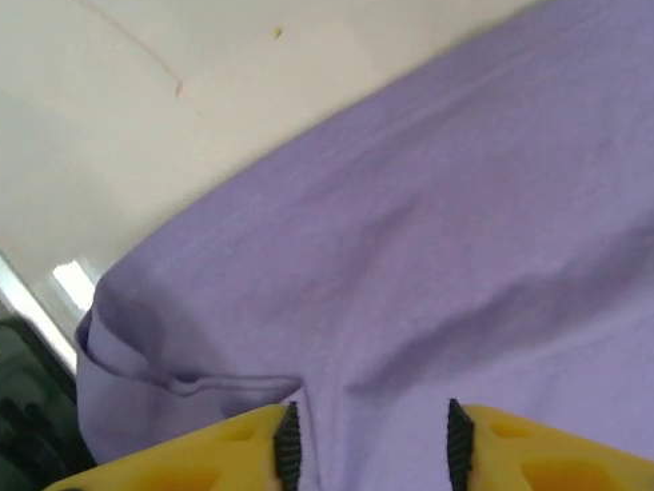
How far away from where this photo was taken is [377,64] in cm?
24.8

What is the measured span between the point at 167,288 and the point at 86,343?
0.041 meters

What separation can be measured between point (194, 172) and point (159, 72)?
0.152 ft

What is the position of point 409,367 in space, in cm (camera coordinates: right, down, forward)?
(4.1, 6.1, 26.2)

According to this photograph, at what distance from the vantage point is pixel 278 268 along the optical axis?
25.1cm

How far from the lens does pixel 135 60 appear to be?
234mm

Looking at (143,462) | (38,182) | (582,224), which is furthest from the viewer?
(582,224)

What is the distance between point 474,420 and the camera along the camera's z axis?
0.262ft

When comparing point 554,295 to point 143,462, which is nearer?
point 143,462

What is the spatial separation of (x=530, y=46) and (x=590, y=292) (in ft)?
0.437

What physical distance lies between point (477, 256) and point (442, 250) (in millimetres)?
19

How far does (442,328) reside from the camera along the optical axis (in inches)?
10.34

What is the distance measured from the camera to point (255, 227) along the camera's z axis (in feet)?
0.813

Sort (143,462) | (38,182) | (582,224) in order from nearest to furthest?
(143,462)
(38,182)
(582,224)

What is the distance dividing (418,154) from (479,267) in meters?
0.066

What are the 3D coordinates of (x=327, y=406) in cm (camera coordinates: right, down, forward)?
(0.1, 7.8, 25.8)

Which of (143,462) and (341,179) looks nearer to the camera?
(143,462)

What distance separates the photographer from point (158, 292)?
245 mm

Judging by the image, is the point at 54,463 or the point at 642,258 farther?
the point at 642,258

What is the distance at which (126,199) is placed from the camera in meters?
0.239

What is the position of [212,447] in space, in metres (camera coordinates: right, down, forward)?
(-0.016, 0.029, 0.076)

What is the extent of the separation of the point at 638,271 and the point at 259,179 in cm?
20.8

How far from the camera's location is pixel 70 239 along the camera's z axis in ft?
0.780
